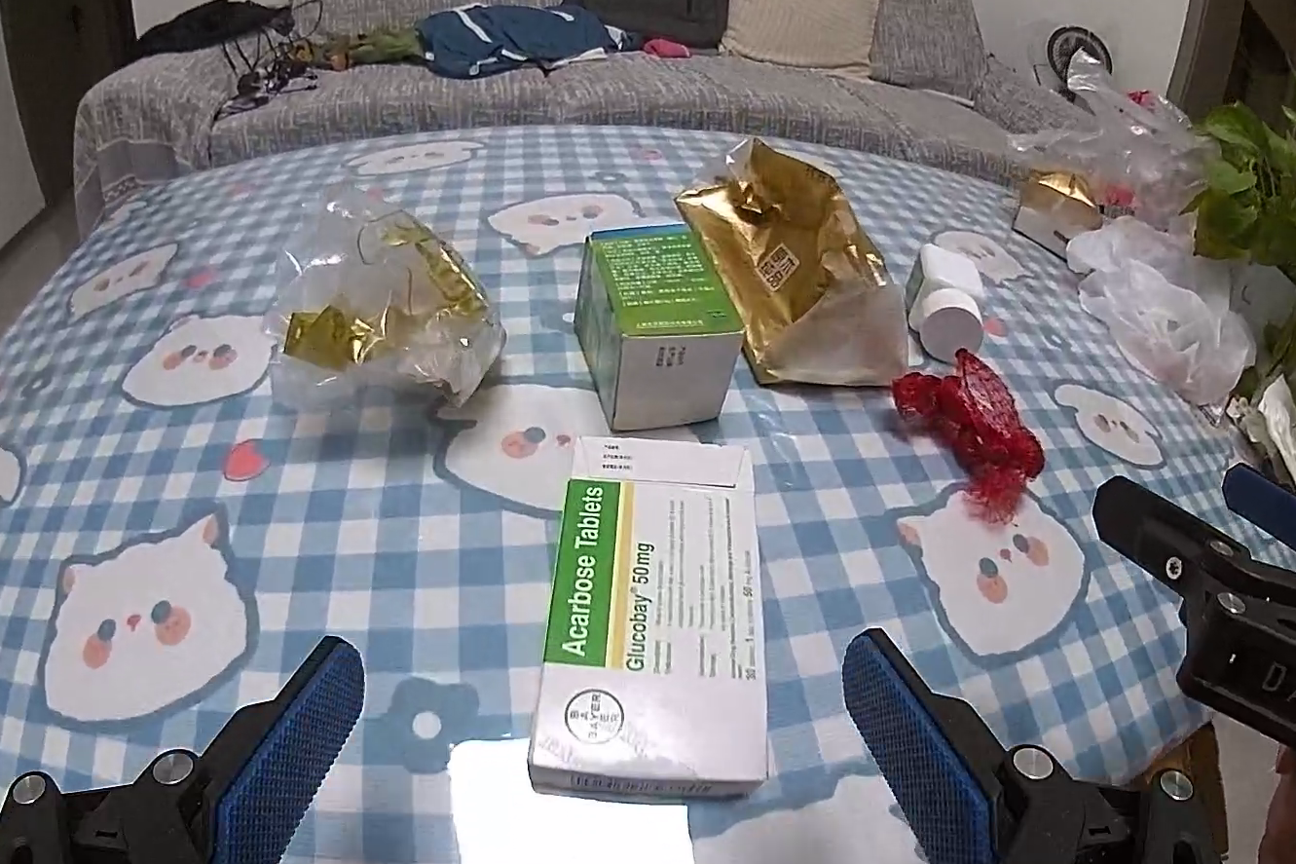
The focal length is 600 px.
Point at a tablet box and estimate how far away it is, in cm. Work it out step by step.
Location: (655, 619)
Endpoints: (550, 612), (764, 631)
Size in pixels = sqrt((764 - 550)^2 + (631 - 612)^2) = 215 px
Physical size: about 6.0 cm
Depth = focal length * physical size / size in pixels = 600 * 6.0 / 215 = 16.7 cm
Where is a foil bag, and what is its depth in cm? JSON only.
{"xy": [800, 280], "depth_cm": 27.5}
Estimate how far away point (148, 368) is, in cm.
25.6
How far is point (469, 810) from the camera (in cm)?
14.4
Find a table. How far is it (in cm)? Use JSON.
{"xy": [371, 542], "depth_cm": 19.9}
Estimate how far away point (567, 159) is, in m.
0.44
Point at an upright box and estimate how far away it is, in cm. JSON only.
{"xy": [658, 321], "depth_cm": 20.7}
